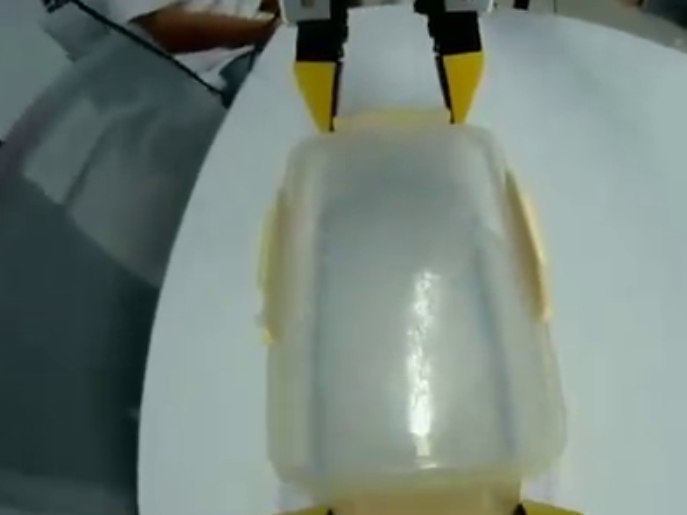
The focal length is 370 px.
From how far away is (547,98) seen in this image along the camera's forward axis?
1.045 ft

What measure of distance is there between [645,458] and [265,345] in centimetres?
24.4

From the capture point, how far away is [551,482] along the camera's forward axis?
0.15 m

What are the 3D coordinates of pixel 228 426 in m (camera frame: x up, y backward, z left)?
(-0.097, -0.202, 0.074)

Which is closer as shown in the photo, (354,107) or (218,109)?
(354,107)

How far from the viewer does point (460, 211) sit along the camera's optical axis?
0.637 feet

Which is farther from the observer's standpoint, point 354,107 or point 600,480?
point 354,107

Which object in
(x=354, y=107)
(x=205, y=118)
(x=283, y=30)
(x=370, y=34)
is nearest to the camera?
(x=354, y=107)

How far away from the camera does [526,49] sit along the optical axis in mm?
386

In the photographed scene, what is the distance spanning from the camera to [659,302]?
0.19 meters

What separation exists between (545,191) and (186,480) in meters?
0.32

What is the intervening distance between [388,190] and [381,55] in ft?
0.93

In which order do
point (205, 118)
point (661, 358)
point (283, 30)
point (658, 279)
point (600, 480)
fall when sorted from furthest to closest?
point (283, 30) → point (205, 118) → point (658, 279) → point (661, 358) → point (600, 480)

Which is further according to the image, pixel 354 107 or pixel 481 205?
pixel 354 107

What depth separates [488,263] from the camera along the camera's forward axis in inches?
6.93

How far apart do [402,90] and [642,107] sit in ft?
0.92

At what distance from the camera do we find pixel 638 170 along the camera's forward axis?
25.3 centimetres

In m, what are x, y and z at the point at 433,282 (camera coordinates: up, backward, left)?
(-0.012, -0.174, -0.043)

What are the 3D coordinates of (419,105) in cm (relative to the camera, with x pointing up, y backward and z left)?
(14.6, -32.7, -6.4)

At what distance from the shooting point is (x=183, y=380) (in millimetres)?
224

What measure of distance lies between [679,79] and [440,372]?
61.3 centimetres

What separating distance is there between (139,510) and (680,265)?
1.428 feet

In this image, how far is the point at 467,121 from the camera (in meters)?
0.31
